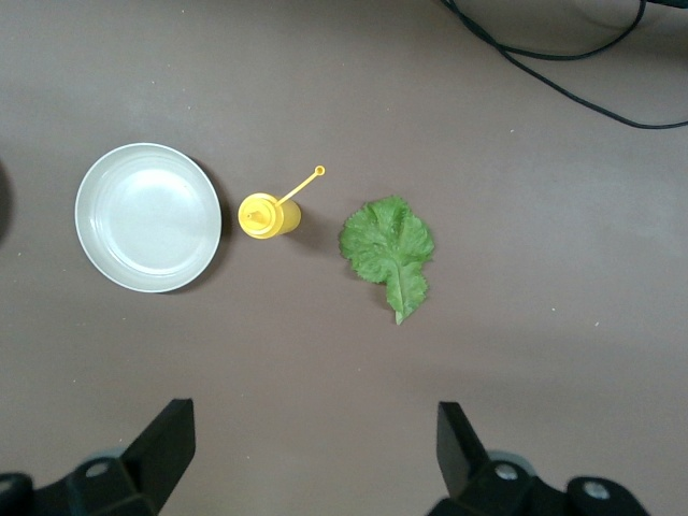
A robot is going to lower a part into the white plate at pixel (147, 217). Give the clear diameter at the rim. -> approx. 7.3 inches
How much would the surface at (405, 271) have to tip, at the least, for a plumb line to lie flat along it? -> approx. 77°
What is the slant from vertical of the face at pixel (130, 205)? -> approx. 88°
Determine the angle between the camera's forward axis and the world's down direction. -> approx. 6°
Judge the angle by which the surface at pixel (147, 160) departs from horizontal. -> approx. 23°
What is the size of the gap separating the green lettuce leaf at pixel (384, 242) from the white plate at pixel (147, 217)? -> approx. 6.4 inches
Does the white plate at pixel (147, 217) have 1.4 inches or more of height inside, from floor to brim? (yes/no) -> no
